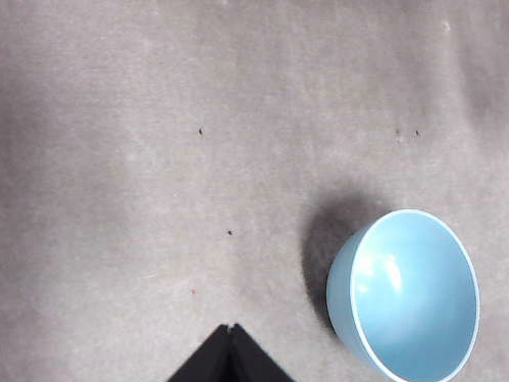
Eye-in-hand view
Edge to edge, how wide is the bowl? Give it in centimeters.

12.0 cm

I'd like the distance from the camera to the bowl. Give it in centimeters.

37.8 cm

